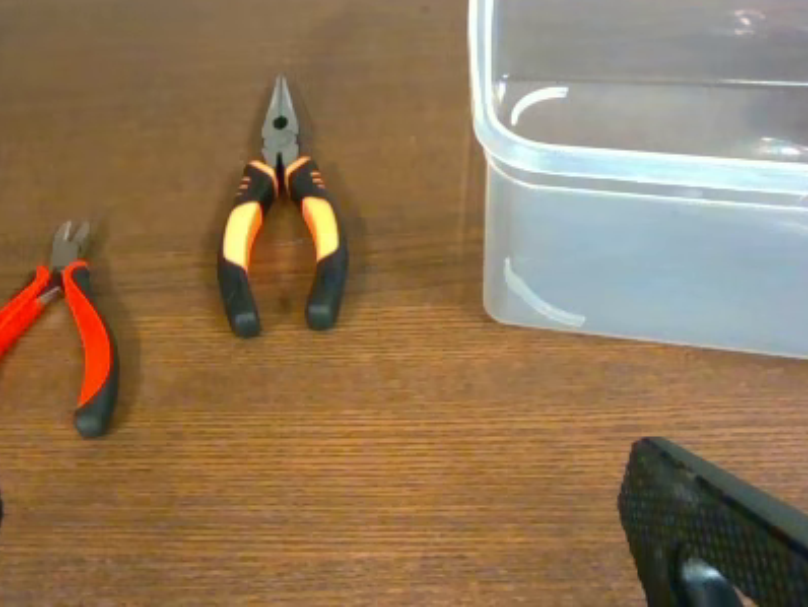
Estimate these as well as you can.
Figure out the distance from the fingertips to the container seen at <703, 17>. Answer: 12.9 in
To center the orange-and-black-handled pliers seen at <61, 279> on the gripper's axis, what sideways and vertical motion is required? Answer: left 4.3 in, down 2.7 in
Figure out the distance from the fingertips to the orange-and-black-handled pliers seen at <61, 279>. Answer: 8.7 in
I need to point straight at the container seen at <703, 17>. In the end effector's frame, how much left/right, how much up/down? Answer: right 7.5 in, up 1.2 in
